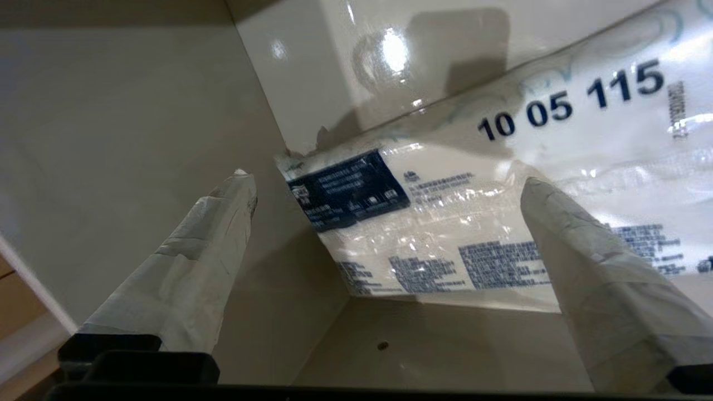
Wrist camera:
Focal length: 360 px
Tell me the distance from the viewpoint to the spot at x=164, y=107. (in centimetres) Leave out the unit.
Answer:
17.8
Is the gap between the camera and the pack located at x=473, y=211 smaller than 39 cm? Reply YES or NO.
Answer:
YES
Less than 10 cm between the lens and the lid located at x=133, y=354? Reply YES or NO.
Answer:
Can't see any lid
